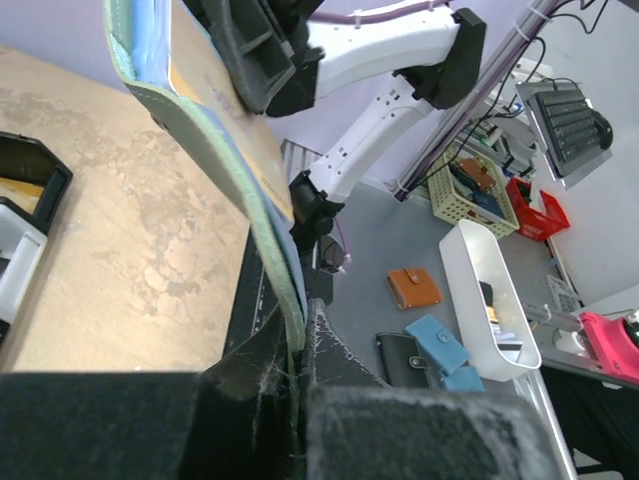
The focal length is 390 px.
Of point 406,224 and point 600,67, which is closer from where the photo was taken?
point 406,224

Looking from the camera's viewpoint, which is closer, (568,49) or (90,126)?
(90,126)

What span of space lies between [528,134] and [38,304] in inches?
36.66

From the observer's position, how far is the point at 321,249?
71.7 cm

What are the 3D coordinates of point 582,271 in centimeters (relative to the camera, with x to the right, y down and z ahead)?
(182.9, 19.9, 272.5)

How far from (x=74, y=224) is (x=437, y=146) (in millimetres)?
704

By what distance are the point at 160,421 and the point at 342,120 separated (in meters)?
0.871

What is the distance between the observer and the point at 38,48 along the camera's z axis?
0.745 metres

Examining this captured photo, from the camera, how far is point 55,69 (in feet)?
2.363

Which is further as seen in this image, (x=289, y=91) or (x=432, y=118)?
(x=432, y=118)

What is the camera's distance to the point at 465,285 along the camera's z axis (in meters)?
0.767

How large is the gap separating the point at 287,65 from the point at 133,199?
47.2 centimetres

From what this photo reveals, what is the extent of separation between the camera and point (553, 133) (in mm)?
638

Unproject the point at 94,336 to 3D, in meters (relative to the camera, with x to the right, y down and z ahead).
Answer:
(-0.282, 0.114, 0.470)

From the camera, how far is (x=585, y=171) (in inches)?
28.86

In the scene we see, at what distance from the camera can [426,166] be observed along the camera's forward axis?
0.889 metres

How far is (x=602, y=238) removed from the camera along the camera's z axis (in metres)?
2.642

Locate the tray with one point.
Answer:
(25,200)
